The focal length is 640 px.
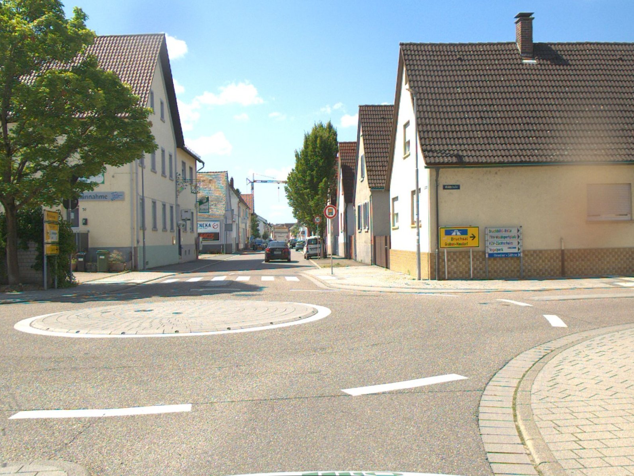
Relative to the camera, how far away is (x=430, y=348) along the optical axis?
8670 millimetres

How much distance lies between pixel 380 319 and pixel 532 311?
10.5ft

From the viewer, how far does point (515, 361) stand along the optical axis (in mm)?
7867

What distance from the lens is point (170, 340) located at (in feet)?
30.8

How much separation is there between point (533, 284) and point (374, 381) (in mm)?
14216

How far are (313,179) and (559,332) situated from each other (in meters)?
40.1

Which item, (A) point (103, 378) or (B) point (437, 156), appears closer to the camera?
(A) point (103, 378)

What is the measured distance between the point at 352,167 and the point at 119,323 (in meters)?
40.8

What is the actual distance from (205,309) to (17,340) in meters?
3.70

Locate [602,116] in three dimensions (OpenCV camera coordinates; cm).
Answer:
(1061, -431, 2377)

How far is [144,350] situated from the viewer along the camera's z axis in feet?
28.7

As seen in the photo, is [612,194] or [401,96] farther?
[401,96]

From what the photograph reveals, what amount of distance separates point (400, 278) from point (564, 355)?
49.6 feet

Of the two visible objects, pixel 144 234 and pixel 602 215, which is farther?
pixel 144 234

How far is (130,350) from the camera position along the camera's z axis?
8.85 meters

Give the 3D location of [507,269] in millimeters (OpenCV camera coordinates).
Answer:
(6608, 1044, 22162)

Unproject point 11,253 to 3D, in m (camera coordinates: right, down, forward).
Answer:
(-10.02, 0.47, 21.04)

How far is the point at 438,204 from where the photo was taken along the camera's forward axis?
22.0m

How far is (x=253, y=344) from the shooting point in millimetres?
9083

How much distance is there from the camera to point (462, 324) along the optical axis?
10927mm

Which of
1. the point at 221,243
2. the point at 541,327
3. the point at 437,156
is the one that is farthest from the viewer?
the point at 221,243

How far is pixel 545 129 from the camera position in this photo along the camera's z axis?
910 inches

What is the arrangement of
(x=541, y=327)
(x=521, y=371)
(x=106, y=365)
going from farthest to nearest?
(x=541, y=327)
(x=106, y=365)
(x=521, y=371)
